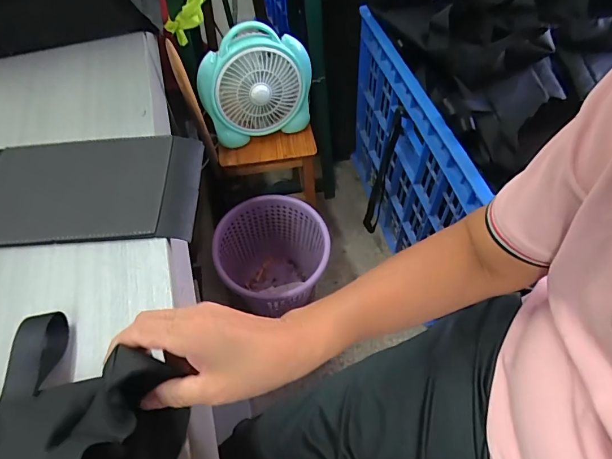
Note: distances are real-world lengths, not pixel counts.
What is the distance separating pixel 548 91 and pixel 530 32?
6.66 inches

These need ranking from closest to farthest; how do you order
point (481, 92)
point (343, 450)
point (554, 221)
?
point (554, 221) < point (343, 450) < point (481, 92)

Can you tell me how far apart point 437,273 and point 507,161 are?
0.396m

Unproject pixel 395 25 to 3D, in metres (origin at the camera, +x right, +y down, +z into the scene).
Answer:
(0.198, -0.452, 0.898)

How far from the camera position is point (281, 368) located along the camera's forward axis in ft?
0.997

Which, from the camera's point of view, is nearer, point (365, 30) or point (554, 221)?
point (554, 221)

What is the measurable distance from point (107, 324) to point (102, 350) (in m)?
0.026

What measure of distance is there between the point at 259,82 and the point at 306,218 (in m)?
0.349

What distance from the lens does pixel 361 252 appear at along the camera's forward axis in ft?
4.327

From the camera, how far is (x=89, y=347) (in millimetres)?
362

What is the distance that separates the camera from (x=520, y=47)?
0.677 metres

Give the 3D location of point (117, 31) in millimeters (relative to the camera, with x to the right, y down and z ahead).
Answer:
(-299, -313, 625)

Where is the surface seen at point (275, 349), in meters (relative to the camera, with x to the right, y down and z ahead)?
(-0.023, 0.089, 0.303)

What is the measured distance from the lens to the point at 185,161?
0.503m

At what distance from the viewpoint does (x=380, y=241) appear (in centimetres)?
129.6

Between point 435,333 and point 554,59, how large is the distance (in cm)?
57.0

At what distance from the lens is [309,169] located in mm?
976

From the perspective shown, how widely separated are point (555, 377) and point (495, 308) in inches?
4.10

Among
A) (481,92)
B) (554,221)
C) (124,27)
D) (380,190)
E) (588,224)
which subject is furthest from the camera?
(380,190)

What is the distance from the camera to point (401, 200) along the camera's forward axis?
3.310 ft

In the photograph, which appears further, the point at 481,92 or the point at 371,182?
the point at 371,182

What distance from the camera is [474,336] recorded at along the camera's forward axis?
42.7cm

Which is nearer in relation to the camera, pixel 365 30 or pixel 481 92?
pixel 481 92
